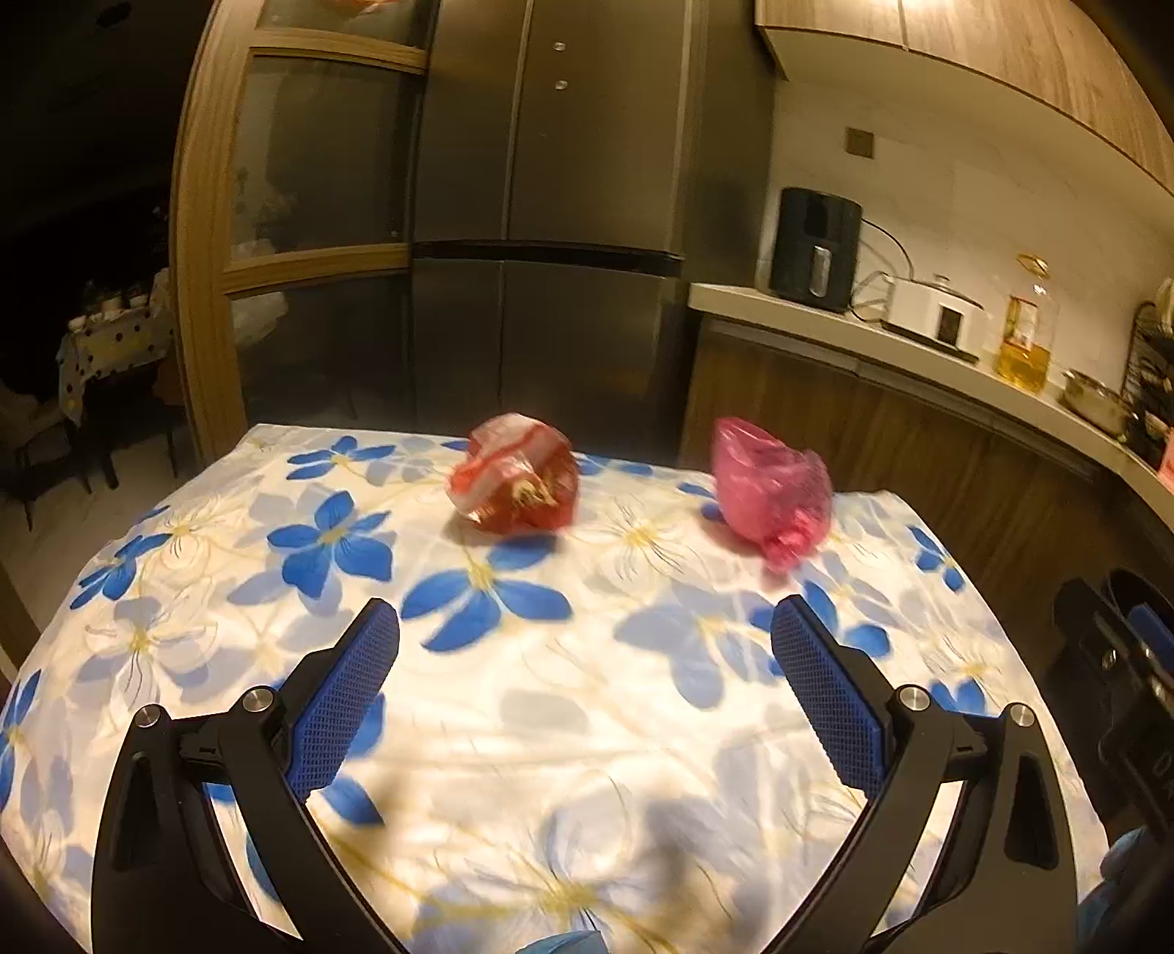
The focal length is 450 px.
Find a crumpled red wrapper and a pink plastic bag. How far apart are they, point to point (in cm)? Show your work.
Crumpled red wrapper: at (516, 483), depth: about 27.9 cm
Pink plastic bag: at (773, 490), depth: about 29.1 cm
Offset across the image: about 17.1 cm
Depth offset = 29.1 - 27.9 = 1.2 cm
Distance = sqrt(offset across the image^2 + depth offset^2) = sqrt(17.1^2 + 1.2^2) = 17.1 cm
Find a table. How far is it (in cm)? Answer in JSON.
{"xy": [221, 661], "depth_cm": 16.4}
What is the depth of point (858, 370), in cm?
69.4
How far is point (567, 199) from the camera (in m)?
0.730
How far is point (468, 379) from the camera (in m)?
1.039
